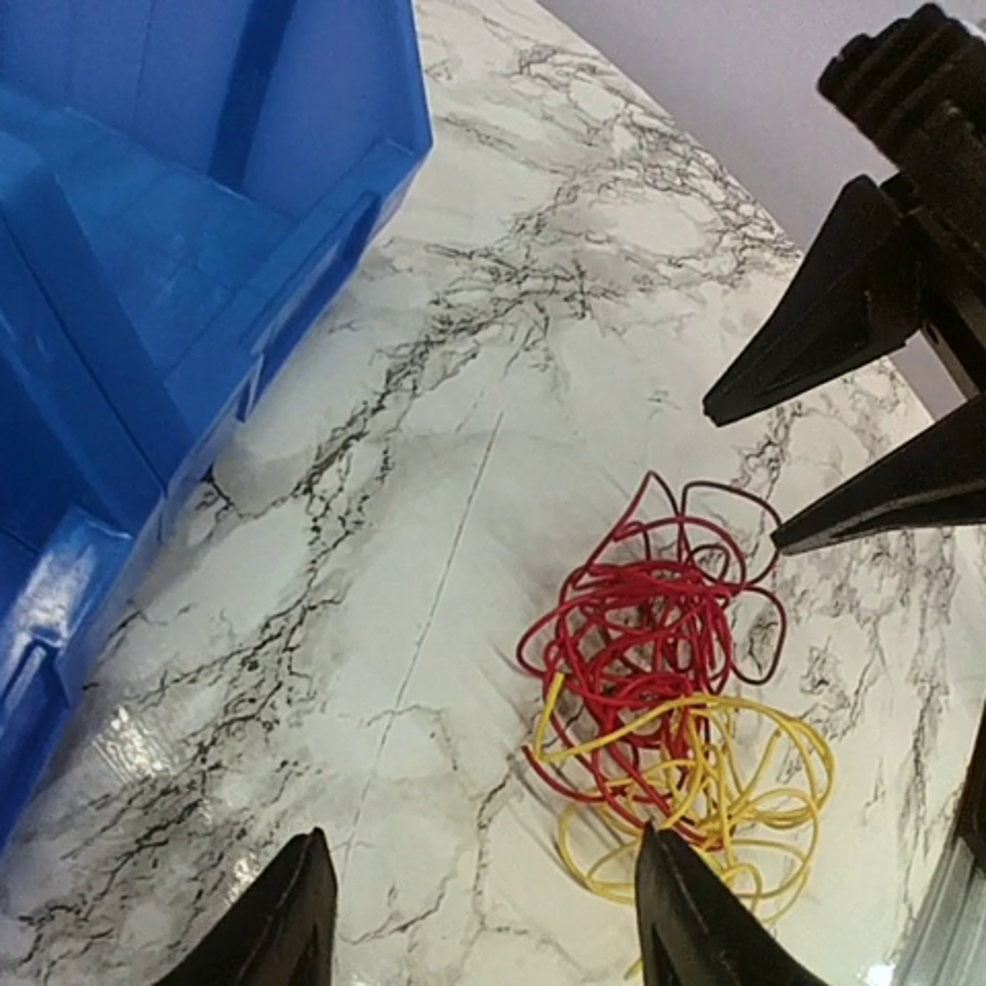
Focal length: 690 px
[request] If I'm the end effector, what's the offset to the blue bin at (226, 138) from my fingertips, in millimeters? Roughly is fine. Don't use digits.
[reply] Left ninety-two millimetres, up one hundred eighteen millimetres and forward one hundred eighty-seven millimetres.
